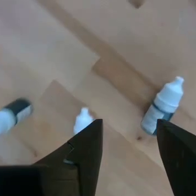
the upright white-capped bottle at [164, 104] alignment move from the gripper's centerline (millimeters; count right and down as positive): [25, -4]
